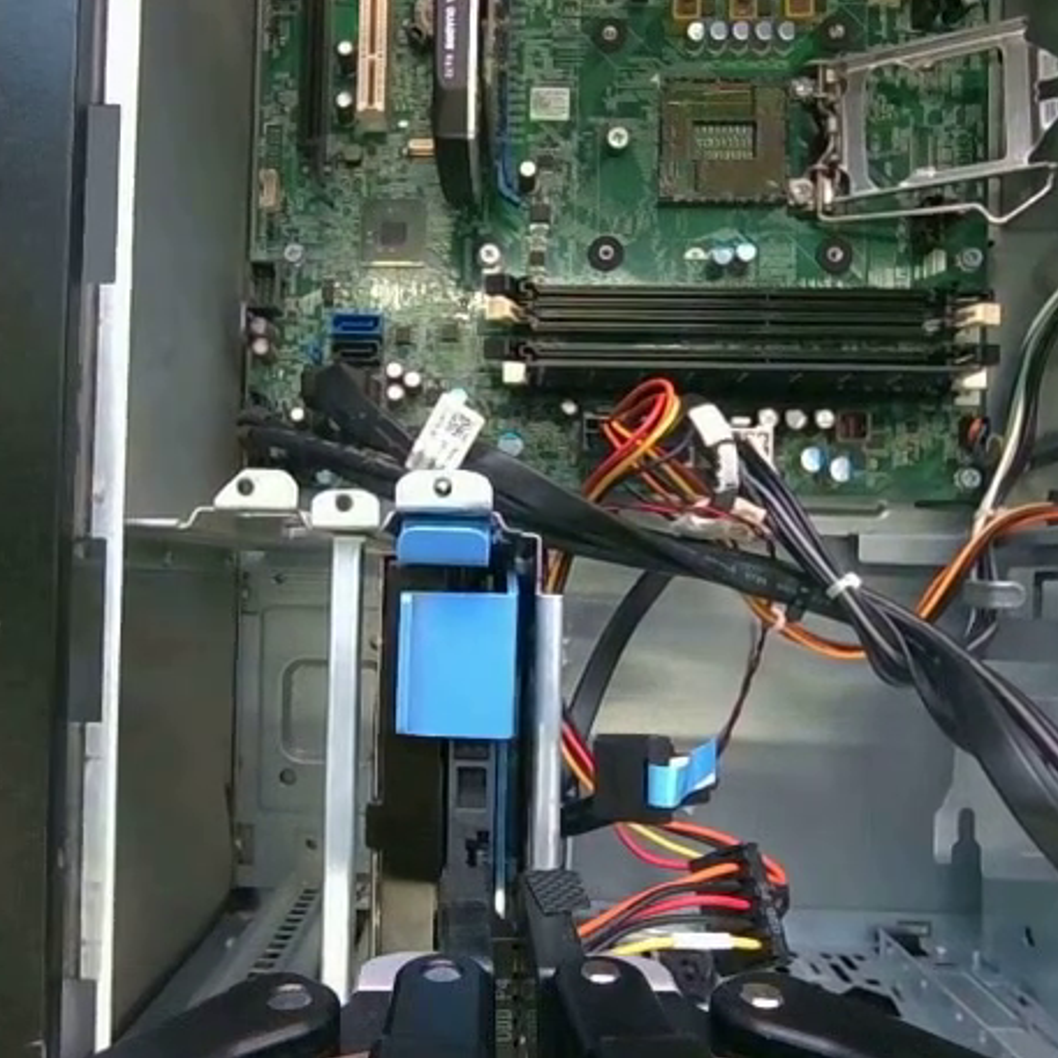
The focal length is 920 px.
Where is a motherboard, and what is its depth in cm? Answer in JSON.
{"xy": [531, 200], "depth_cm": 30.7}
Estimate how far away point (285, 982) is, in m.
0.108
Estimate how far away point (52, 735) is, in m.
0.153
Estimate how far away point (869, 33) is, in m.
0.300
